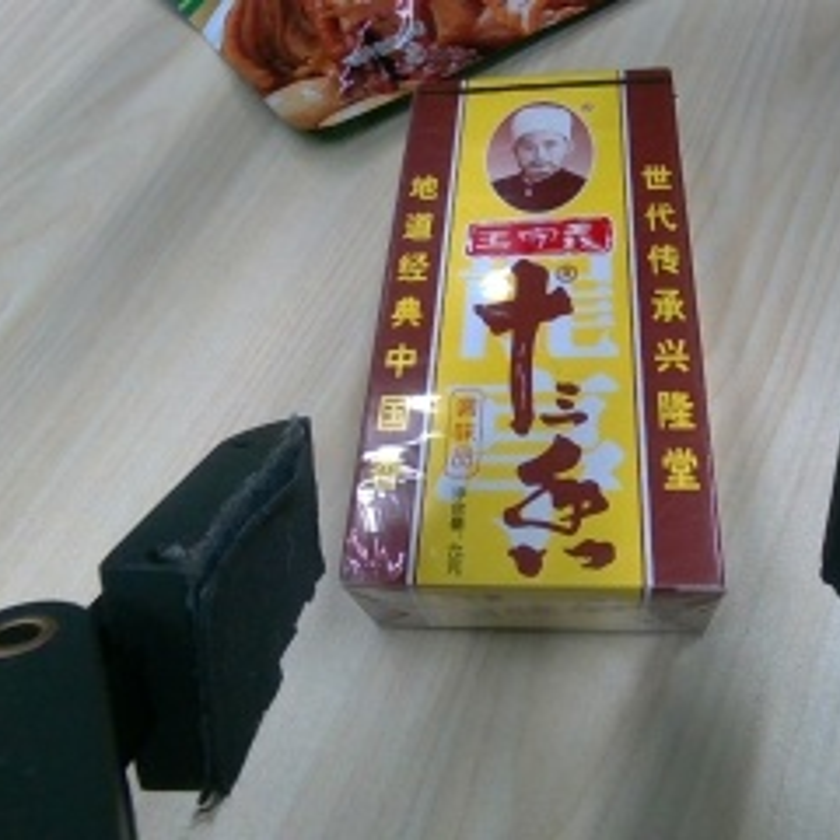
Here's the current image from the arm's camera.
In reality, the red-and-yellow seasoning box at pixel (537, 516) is 5.7 centimetres wide.
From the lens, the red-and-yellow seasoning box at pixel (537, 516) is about 11.9 centimetres away.
